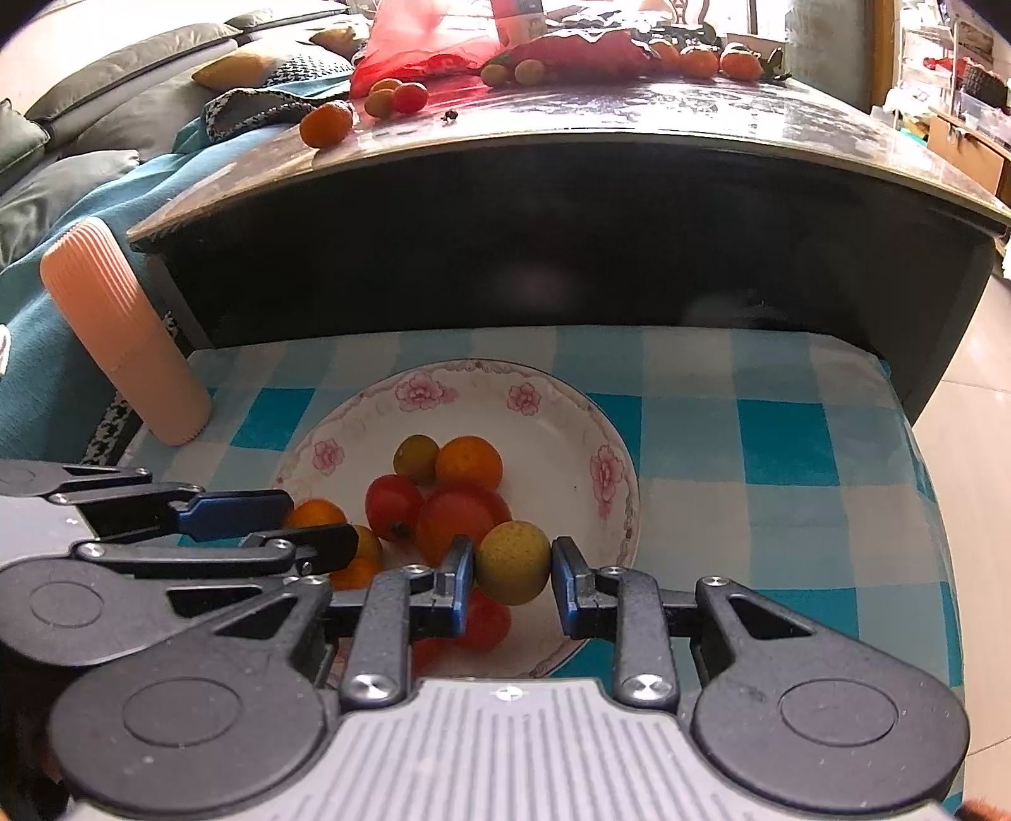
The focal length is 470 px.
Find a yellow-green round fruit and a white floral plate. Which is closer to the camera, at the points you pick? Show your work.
Yellow-green round fruit: pixel (514, 561), depth: about 13.3 cm
White floral plate: pixel (606, 474), depth: about 21.0 cm
Compare the depths: 13.3 < 21.0
Closer: yellow-green round fruit
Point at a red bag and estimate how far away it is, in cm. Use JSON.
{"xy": [429, 45], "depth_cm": 47.6}
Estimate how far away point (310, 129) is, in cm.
24.1
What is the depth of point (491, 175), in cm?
21.5
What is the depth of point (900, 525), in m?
0.179
